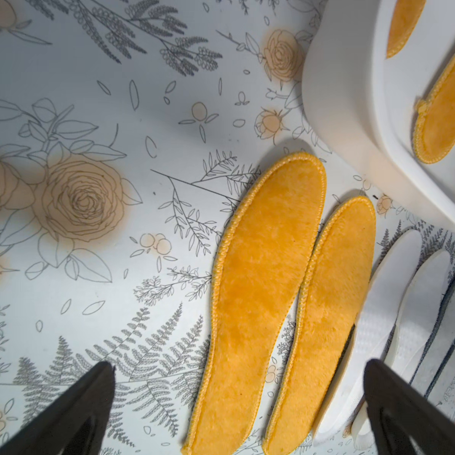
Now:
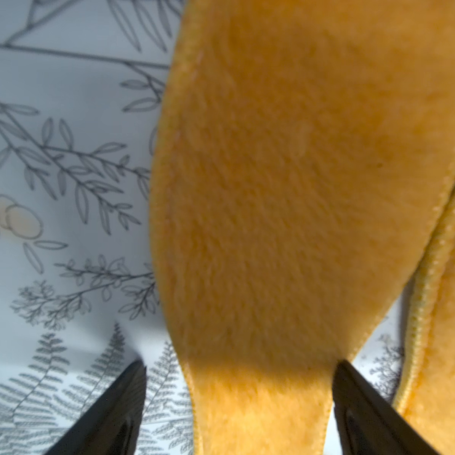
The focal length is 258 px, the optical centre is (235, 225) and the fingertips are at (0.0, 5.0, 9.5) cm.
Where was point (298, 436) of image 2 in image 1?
[256, 370]
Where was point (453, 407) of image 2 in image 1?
[312, 349]
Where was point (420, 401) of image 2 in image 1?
[301, 347]
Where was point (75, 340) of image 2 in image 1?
[156, 313]
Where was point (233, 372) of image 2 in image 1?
[235, 328]
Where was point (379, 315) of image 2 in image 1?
[289, 300]
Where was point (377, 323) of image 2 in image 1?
[288, 304]
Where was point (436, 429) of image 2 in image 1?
[307, 364]
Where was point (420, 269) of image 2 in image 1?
[303, 281]
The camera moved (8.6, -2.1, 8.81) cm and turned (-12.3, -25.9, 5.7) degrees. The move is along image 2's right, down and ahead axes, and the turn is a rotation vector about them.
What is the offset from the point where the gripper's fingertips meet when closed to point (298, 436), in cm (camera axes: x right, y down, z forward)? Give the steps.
Same point in image 1: (256, 370)
Lens distortion: small
Without the rotation = (256, 370) rotated by (12.3, 25.9, -5.7) degrees = (392, 311)
Shift in y = 311 - 436 = -125 px
Pixels from centre = 311 - 225 = 86 px
Depth = (focal length * move down - pixels from centre * move ahead) / shift = (258 * (-2.1) - 86 * 8.81) / (-125) = (-541.8 - 757.66) / (-125) = -1299.46 / (-125) = 10.4 cm
Right of the camera ≈ 2.6 cm
Down from the camera ≈ 8.0 cm
From the fingertips = (right, down, depth) - fingertips = (2.6, 8.0, 10.4) - (0.0, 5.0, 9.5) = (2.6, 3.0, 0.9) cm
Would closing now pinch that exact spot? no
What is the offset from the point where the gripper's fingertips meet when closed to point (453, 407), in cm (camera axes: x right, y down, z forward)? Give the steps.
Same point in image 1: (312, 349)
Lens distortion: small
Without the rotation = (312, 349) rotated by (12.3, 25.9, -5.7) degrees = (470, 295)
Shift in y = 295 - 407 = -112 px
Pixels from centre = 295 - 225 = 70 px
Depth = (focal length * move down - pixels from centre * move ahead) / shift = (258 * (-2.1) - 70 * 8.81) / (-112) = (-541.8 - 616.7) / (-112) = -1158.5 / (-112) = 10.3 cm
Right of the camera ≈ 8.7 cm
Down from the camera ≈ 6.8 cm
From the fingertips = (right, down, depth) - fingertips = (8.7, 6.8, 10.3) - (0.0, 5.0, 9.5) = (8.7, 1.8, 0.8) cm
Would closing now pinch that exact spot? no
